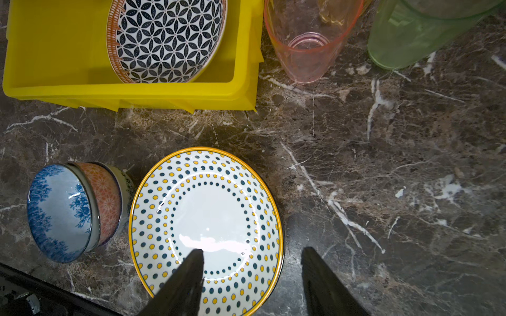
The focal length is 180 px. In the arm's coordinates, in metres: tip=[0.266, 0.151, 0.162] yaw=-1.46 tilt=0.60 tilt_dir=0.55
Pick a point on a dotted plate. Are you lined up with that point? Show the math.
Dotted plate: at (208, 213)
Where the gripper would land, going straight down: (278, 211)
Error right in the picture ~ -0.099 m
Error up in the picture ~ -0.014 m
Picture right, in the arm's axes = (cos(yaw), sin(yaw)) = (cos(-1.46), sin(-1.46)) = (0.111, -0.994)
Picture up, in the arm's axes = (-sin(yaw), cos(yaw)) = (0.994, 0.111)
Move = error right * picture right + error up * picture up = -0.099 * (0.111, -0.994) + (-0.014) * (0.994, 0.111) = (-0.025, 0.097) m
Goal = tip + move = (0.266, 0.151) + (-0.025, 0.097) = (0.241, 0.248) m
Length of the move = sqrt((-0.025)**2 + 0.097**2) = 0.100 m
Lined up (within 0.02 m)? 0.100 >= 0.02, so no
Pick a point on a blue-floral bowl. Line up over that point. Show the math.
Blue-floral bowl: at (57, 213)
Where the gripper would land, going straight down: (278, 211)
Error right in the picture ~ -0.317 m
Error up in the picture ~ -0.015 m
Picture right, in the arm's axes = (cos(yaw), sin(yaw)) = (cos(-1.46), sin(-1.46)) = (0.111, -0.994)
Picture up, in the arm's axes = (-sin(yaw), cos(yaw)) = (0.994, 0.111)
Move = error right * picture right + error up * picture up = -0.317 * (0.111, -0.994) + (-0.015) * (0.994, 0.111) = (-0.050, 0.313) m
Goal = tip + move = (0.266, 0.151) + (-0.050, 0.313) = (0.216, 0.464) m
Length of the move = sqrt((-0.050)**2 + 0.313**2) = 0.317 m
Lined up before the move (within 0.02 m)? 0.317 >= 0.02, so no
